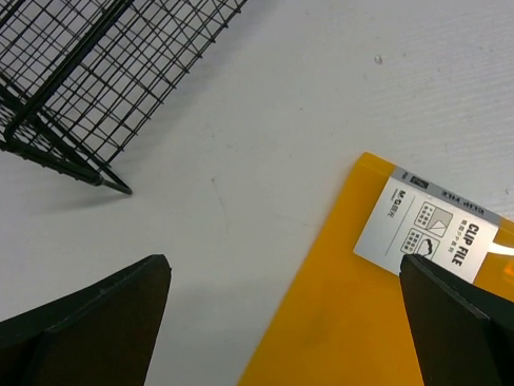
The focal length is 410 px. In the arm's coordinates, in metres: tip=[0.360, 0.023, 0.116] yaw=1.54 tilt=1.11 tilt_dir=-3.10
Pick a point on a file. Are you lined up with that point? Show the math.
File: pixel (381, 361)
Going straight down, the gripper lands at: (319, 281)
Error right in the image ≈ 0.037 m
Error up in the image ≈ -0.049 m
Image right, in the arm's axes = (cos(yaw), sin(yaw)) = (cos(1.54), sin(1.54)) = (0.031, 1.000)
Image up, in the arm's axes = (-sin(yaw), cos(yaw)) = (-1.000, 0.031)
Move = error right · image right + error up · image up = 0.037 · (0.031, 1.000) + (-0.049) · (-1.000, 0.031) = (0.050, 0.035) m
Target = tip + move = (0.360, 0.023) + (0.050, 0.035) = (0.410, 0.058) m
Length of the move = √(0.050² + 0.035²) = 0.061 m
Lined up (within 0.02 m)? 0.061 ≥ 0.02, so no
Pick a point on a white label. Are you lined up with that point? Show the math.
White label: pixel (428, 235)
Going straight down, the gripper lands at: (319, 281)
Error right in the image ≈ 0.066 m
Error up in the image ≈ 0.025 m
Image right, in the arm's axes = (cos(yaw), sin(yaw)) = (cos(1.54), sin(1.54)) = (0.031, 1.000)
Image up, in the arm's axes = (-sin(yaw), cos(yaw)) = (-1.000, 0.031)
Move = error right · image right + error up · image up = 0.066 · (0.031, 1.000) + 0.025 · (-1.000, 0.031) = (-0.023, 0.067) m
Target = tip + move = (0.360, 0.023) + (-0.023, 0.067) = (0.337, 0.090) m
Length of the move = √((-0.023)² + 0.067²) = 0.071 m
Lined up (within 0.02 m)? 0.071 ≥ 0.02, so no
